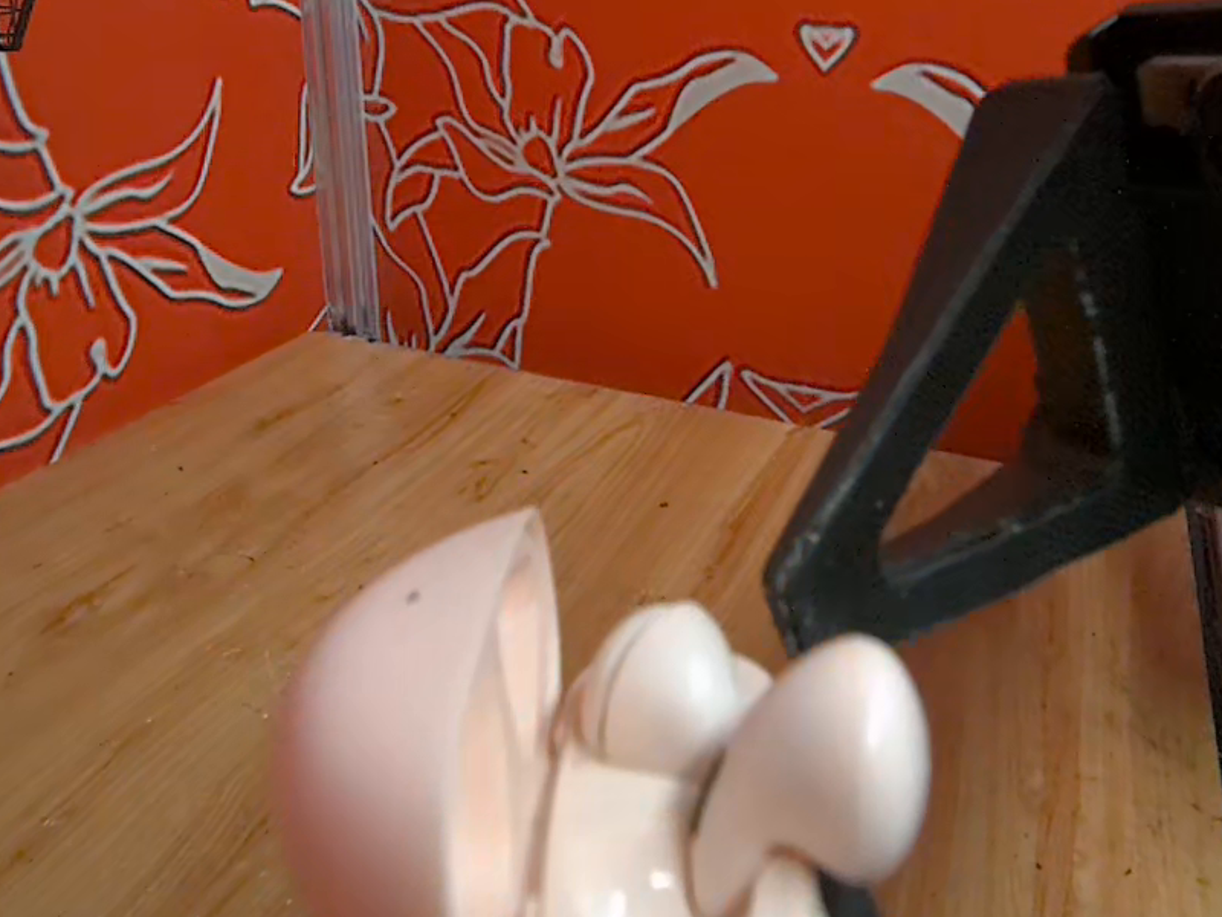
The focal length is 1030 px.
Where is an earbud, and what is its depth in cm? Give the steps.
Location: (848, 714)
Opposite edges: (704, 804), (927, 738)
Span in pixels = sqrt((927 - 704)^2 + (804 - 738)^2) = 233 px
Actual span ≈ 1.8 cm
Distance from the camera = focal length * actual span / span in pixels = 1030 * 1.8 / 233 = 8.0 cm
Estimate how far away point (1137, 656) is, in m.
0.52
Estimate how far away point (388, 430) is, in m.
0.74
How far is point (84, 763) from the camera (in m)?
0.45
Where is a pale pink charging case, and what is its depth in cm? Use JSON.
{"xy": [481, 855], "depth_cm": 7.1}
